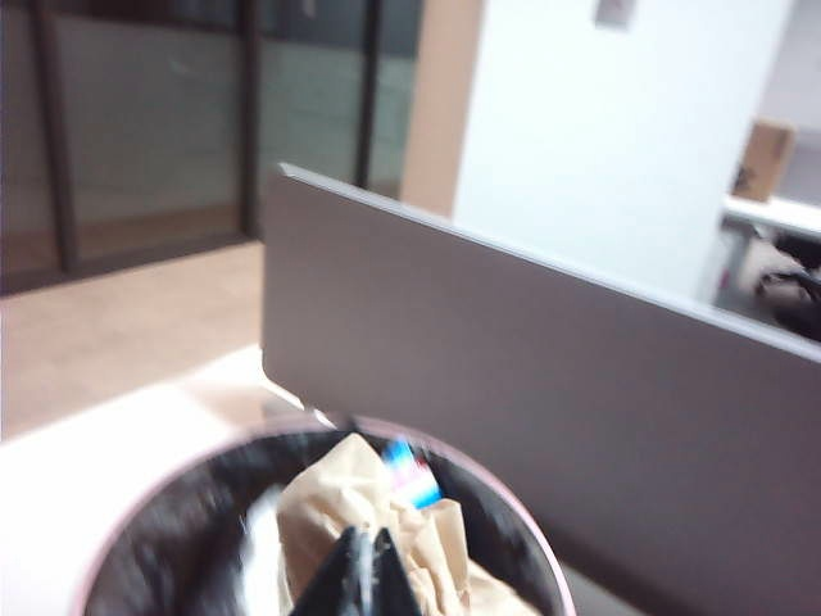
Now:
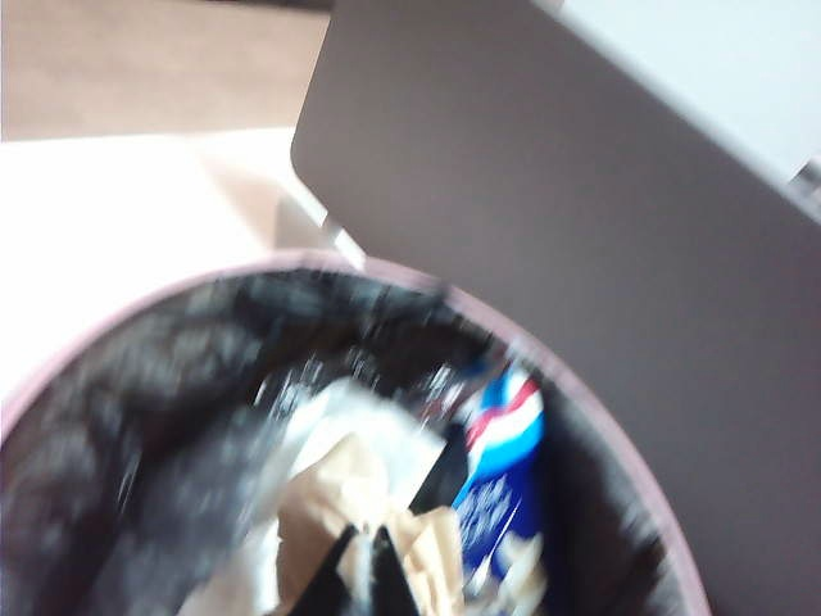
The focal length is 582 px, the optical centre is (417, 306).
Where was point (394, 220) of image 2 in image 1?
[352, 387]
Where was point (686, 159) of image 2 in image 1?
[520, 279]
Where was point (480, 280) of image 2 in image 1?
[428, 411]
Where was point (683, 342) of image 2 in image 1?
[578, 406]
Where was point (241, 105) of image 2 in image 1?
[226, 334]
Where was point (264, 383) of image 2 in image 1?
[245, 519]
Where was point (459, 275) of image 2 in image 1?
[413, 413]
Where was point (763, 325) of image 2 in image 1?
[619, 374]
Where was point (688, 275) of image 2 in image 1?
[558, 356]
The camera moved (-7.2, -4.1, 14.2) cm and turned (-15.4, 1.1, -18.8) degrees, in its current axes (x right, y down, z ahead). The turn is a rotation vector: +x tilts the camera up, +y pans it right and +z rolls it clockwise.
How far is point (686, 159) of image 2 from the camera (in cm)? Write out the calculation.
In image 1: (520, 279)
Lens distortion: small
Without the rotation = (520, 279) rotated by (15.4, -1.1, 18.8) degrees = (542, 155)
Disparity in x = 542 - 686 = -144 px
Pixels from centre = 542 - 417 = 125 px
Depth = (focal length * move right - pixels from centre * move ahead) / disparity = (582 * (-7.2) - 125 * 14.2) / (-144) = (-4190.4 - 1775) / (-144) = -5965.4 / (-144) = 41.4 cm
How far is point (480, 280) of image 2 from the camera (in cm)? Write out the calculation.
In image 1: (428, 411)
Lens distortion: small
Without the rotation = (428, 411) rotated by (15.4, -1.1, 18.8) degrees = (408, 252)
Disparity in x = 408 - 480 = -72 px
Pixels from centre = 408 - 417 = -9 px
Depth = (focal length * move right - pixels from centre * move ahead) / disparity = (582 * (-7.2) - (-9) * 14.2) / (-72) = (-4190.4 - (-127.8)) / (-72) = -4062.6 / (-72) = 56.4 cm
